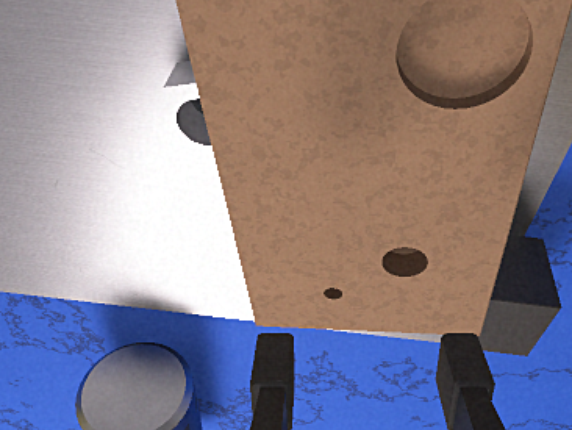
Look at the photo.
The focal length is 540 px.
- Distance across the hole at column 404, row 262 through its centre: 13 mm
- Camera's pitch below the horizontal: 44 deg
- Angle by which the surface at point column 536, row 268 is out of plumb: 0 deg
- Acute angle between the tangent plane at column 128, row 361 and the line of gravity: 0 deg
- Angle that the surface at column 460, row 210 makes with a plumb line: 90 deg
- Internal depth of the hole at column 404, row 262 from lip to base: 9 mm
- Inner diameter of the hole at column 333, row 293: 6 mm
